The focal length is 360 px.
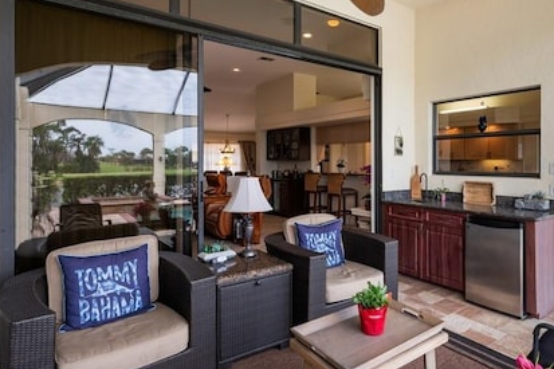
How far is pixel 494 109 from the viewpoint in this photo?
3944 millimetres

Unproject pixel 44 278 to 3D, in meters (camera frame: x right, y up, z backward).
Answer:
(-1.36, -0.56, -2.44)

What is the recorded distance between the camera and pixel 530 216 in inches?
118

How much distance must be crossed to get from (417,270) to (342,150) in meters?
5.14

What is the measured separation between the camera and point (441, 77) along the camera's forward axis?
14.5 ft

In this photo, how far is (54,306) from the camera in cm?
232

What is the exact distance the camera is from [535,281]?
2.94m

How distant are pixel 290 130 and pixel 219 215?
3.86 m

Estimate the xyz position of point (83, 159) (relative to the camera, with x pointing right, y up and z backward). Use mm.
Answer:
(-1345, 188, -2838)

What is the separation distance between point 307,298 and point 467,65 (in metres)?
3.41

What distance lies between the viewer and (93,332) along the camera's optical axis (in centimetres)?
217

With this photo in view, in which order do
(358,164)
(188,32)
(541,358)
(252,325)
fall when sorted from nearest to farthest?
(541,358) < (252,325) < (188,32) < (358,164)

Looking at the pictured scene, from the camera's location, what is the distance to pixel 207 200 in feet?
22.8

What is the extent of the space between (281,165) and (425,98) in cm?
577

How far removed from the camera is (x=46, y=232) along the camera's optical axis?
2.77 meters

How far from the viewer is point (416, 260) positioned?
13.4 ft

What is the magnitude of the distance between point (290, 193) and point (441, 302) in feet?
19.4

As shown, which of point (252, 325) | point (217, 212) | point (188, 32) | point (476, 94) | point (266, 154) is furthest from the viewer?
point (266, 154)

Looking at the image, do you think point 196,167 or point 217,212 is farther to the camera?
point 217,212

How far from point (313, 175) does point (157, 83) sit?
5403 mm

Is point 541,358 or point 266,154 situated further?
point 266,154

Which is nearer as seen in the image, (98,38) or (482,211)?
(98,38)

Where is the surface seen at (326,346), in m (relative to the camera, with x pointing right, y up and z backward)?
(0.25, -0.77, -1.72)
